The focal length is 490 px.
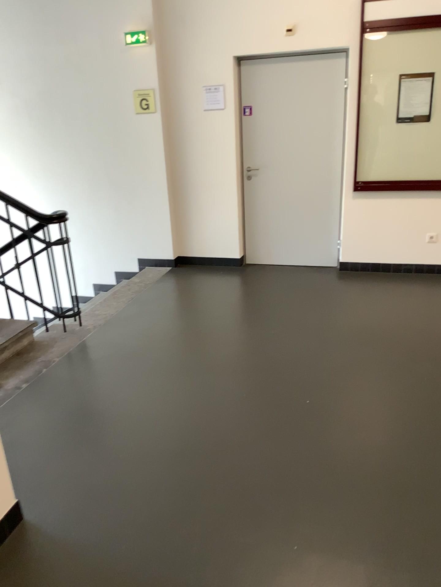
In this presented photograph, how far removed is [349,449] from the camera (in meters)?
2.32

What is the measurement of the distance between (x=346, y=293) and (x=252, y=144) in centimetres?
179

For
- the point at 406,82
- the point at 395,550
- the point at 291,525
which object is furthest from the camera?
the point at 406,82

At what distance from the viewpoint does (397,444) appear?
2336 mm

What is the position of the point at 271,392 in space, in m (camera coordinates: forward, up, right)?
(2.85, -0.62, 0.30)

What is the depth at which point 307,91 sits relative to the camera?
4551 mm

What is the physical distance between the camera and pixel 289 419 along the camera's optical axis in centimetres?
258

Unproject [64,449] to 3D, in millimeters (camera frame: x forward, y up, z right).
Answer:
(2418, -809, -772)

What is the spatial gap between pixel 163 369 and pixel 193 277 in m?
1.85

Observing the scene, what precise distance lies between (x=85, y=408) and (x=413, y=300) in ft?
8.96

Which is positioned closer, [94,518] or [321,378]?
[94,518]

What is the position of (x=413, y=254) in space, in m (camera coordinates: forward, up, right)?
(4.67, 0.31, 1.86)

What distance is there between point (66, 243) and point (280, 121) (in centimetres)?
238

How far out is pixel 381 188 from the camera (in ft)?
14.9

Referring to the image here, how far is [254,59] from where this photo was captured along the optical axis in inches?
180

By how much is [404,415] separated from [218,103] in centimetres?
339

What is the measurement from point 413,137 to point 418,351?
2.10m

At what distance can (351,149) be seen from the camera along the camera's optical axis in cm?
448

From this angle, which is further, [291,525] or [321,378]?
[321,378]

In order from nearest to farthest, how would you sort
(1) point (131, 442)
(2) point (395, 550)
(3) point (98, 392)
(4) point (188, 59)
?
(2) point (395, 550)
(1) point (131, 442)
(3) point (98, 392)
(4) point (188, 59)

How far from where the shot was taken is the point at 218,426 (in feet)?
8.37

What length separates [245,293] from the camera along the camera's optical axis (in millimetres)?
4398

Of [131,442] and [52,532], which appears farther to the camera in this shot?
[131,442]
